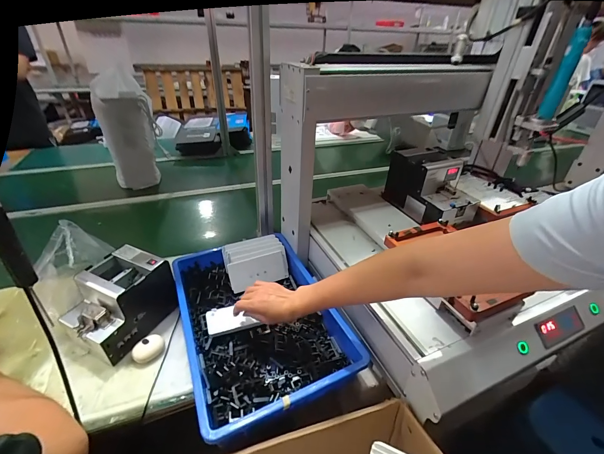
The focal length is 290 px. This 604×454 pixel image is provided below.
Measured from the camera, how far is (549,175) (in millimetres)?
1542

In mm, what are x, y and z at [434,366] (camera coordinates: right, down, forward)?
(196, 206, 434)

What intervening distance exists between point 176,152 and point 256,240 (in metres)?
0.871

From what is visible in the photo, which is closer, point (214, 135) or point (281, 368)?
point (281, 368)

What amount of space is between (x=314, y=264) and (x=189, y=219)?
676 mm

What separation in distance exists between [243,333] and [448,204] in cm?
54.0

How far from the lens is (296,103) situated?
0.567m

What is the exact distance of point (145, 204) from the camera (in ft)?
3.624

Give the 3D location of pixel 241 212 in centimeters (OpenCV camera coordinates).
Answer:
(-22.7, -5.3, 110.1)

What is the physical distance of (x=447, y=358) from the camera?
44.7 centimetres

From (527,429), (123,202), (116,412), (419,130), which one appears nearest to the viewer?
(116,412)

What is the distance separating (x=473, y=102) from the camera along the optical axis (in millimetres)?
697

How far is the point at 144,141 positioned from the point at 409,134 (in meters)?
1.183

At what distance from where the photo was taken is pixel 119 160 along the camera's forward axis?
1138 millimetres

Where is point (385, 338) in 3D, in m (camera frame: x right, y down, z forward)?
(0.146, 0.196, 0.514)

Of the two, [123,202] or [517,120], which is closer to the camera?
[517,120]

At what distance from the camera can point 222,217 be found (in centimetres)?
108.7

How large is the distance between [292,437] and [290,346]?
17.7 centimetres

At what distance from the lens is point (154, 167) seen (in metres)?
1.170

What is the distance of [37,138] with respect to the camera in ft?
4.735

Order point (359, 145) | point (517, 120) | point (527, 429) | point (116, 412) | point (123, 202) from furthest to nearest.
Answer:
1. point (359, 145)
2. point (123, 202)
3. point (527, 429)
4. point (517, 120)
5. point (116, 412)

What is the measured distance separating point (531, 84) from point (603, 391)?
0.788 metres

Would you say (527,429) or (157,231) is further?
(157,231)
